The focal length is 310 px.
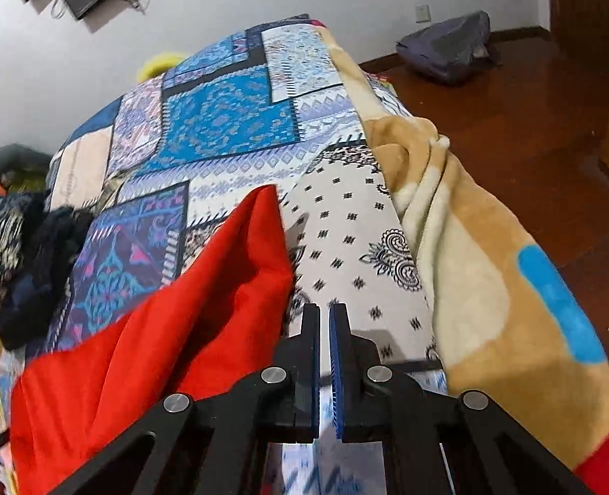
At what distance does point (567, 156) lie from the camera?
0.723 m

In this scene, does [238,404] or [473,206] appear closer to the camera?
[238,404]

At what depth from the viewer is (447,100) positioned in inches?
41.40

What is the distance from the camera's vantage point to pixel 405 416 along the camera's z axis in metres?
0.059

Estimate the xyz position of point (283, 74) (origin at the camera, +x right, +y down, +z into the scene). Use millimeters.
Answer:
(-40, -308, 489)

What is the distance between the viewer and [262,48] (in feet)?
1.728

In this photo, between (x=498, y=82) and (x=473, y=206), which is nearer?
(x=473, y=206)

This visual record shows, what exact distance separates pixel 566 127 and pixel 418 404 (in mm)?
1290

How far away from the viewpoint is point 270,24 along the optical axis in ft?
1.840

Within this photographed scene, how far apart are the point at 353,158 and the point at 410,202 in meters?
0.066

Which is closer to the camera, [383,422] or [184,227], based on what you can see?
[383,422]

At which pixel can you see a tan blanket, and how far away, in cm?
[488,267], 17.7 cm

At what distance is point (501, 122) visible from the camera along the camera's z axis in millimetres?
901

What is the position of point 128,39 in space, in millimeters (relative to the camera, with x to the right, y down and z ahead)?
(-800, -913, 973)

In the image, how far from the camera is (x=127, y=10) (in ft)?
2.810

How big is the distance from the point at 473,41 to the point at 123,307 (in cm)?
144.4

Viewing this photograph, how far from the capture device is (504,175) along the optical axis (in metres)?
0.787

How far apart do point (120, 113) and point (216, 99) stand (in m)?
0.303
